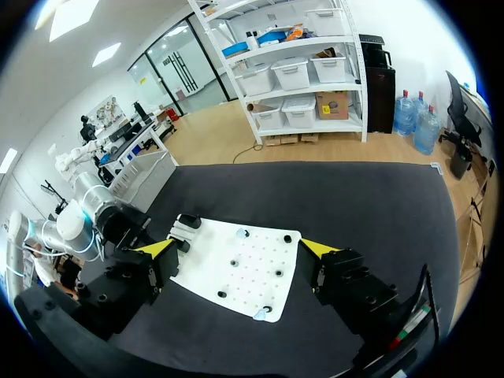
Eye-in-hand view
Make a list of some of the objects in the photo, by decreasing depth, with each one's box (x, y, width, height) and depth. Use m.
- cardboard box: [265, 135, 16, 11], 1.762 m
- cardboard box: [280, 134, 18, 10], 1.671 m
- white storage bin: [253, 98, 34, 32], 1.566 m
- cardboard box: [301, 133, 18, 10], 1.554 m
- white storage bin: [282, 94, 34, 34], 1.354 m
- cardboard box: [316, 91, 32, 29], 1.283 m
- white metal shelf: [258, 110, 104, 27], 1.281 m
- white storage bin: [235, 63, 40, 33], 1.239 m
- white storage bin: [271, 57, 38, 34], 1.065 m
- white storage bin: [310, 53, 36, 30], 0.971 m
- white metal shelf: [244, 73, 117, 30], 0.969 m
- white plastic crate: [109, 151, 67, 62], 0.673 m

